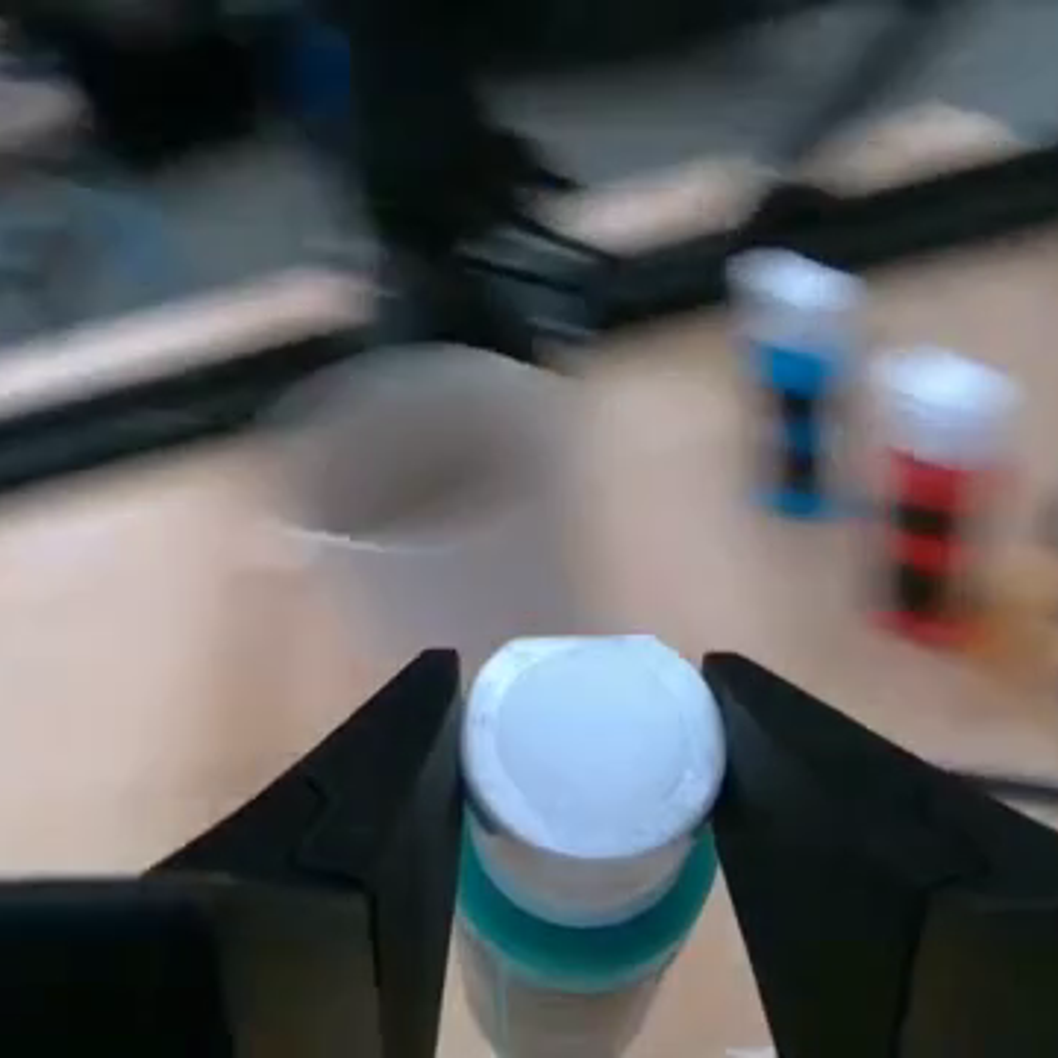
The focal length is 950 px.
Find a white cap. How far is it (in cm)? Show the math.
Location: (592, 715)
Edge pixels: (590, 640), (598, 925)
Span in pixels = sqrt((598 - 590)^2 + (925 - 640)^2) = 285 px
Physical span: about 2.9 cm
Depth = focal length * physical span / span in pixels = 950 * 2.9 / 285 = 9.7 cm
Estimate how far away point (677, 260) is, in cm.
51.7
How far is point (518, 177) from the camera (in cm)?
48.0
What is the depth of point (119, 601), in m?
0.445
